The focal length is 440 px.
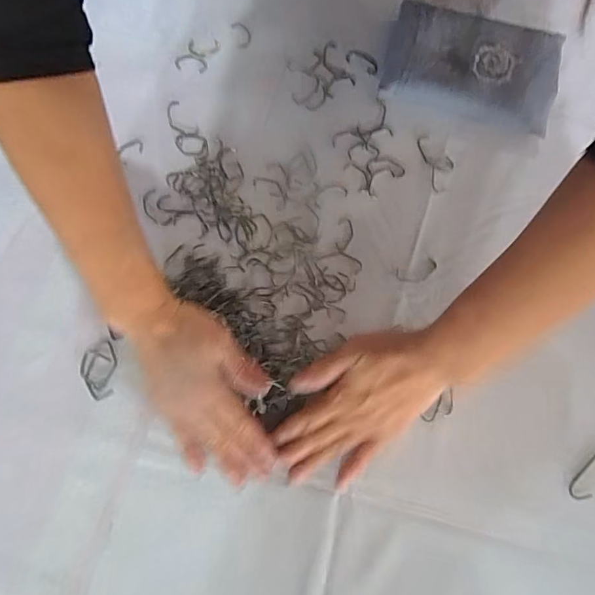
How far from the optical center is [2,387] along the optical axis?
415 millimetres

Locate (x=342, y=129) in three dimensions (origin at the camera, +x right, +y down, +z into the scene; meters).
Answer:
(0.045, -0.167, 0.421)

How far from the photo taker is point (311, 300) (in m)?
0.398

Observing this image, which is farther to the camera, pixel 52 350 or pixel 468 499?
pixel 52 350

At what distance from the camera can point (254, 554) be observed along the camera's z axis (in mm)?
375

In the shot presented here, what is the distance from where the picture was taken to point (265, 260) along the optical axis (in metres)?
0.408

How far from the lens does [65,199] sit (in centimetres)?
32.6

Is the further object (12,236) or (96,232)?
(12,236)

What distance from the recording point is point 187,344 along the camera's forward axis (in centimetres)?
34.7

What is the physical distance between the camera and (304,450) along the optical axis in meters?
0.368

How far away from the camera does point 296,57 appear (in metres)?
0.434

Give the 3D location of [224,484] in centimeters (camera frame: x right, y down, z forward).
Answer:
(-5.6, 14.8, 38.4)

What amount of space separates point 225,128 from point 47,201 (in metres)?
0.177

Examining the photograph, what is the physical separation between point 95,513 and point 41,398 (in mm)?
104

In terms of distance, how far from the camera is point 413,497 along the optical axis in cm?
36.8

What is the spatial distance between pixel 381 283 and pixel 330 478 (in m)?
0.167

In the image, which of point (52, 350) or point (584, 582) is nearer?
point (584, 582)

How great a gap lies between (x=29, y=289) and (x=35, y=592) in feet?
0.781

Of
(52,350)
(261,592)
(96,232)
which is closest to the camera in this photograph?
(96,232)

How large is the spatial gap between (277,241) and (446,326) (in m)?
0.177

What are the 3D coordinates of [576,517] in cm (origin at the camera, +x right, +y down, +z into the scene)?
(22.3, 17.3, 34.9)

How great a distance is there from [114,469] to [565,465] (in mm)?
370

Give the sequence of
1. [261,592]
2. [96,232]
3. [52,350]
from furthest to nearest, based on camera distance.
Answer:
[52,350], [261,592], [96,232]
